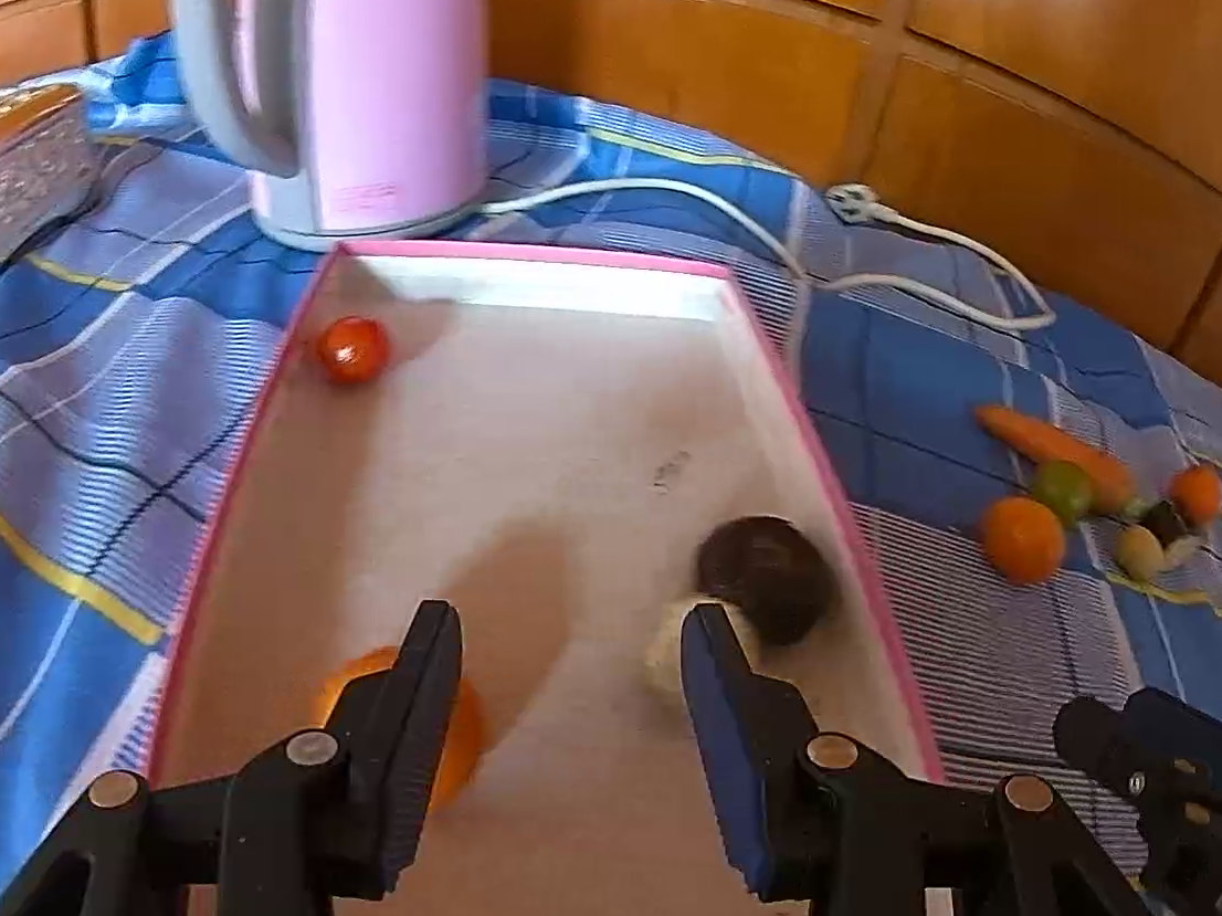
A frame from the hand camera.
In this shot, the vertical image direction of the tomato at (353, 348) with respect to the pink kettle is down.
The tomato at (353, 348) is the target; the vertical direction the dark round fruit at (767, 572) needs to travel in the image is up.
Moving the dark round fruit at (767, 572) over to the tomato at (353, 348) requires a horizontal shift in the frame to the left.
Moving the pink kettle over to the dark round fruit at (767, 572) requires a horizontal shift in the frame to the right.
